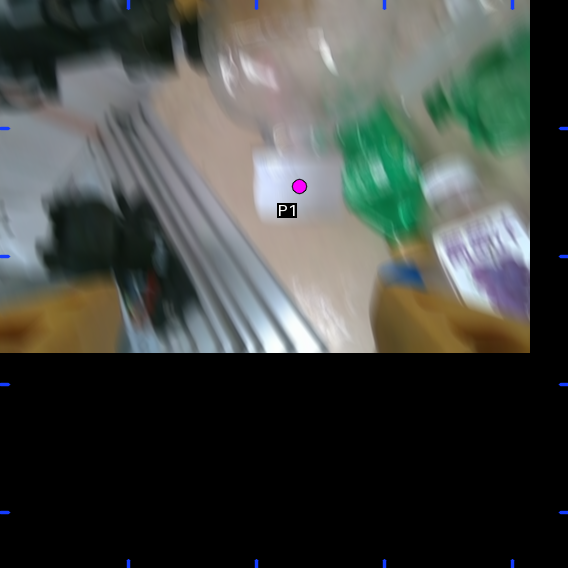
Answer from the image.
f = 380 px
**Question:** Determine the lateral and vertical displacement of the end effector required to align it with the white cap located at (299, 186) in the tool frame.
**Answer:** 1.6 cm right and 1.2 cm up

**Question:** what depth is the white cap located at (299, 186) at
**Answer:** 12.0 cm

